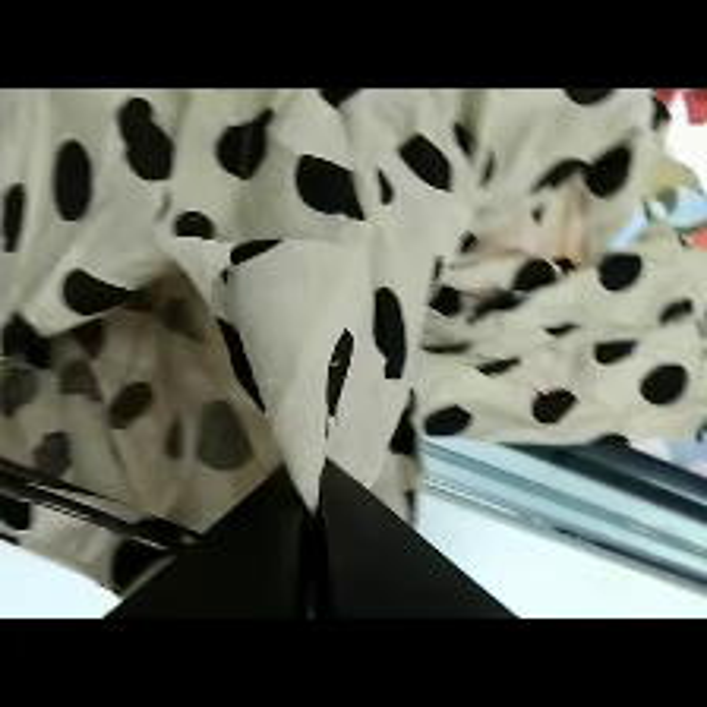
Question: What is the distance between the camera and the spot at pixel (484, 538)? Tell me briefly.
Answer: The distance between the lens and the spot at pixel (484, 538) is 51.4 centimeters.

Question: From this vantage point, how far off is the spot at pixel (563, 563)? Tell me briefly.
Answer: Relative to the camera, the spot at pixel (563, 563) sits at a depth of 53.0 centimeters.

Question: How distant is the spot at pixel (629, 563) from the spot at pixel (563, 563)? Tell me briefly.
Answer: Between the spot at pixel (563, 563) and the spot at pixel (629, 563), the distance is 4.9 centimeters.

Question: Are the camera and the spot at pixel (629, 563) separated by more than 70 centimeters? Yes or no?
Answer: No.

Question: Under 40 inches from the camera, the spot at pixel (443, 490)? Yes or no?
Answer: Yes.

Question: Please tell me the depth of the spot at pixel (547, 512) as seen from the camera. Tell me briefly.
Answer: From the lens, the spot at pixel (547, 512) is about 51.7 centimeters away.

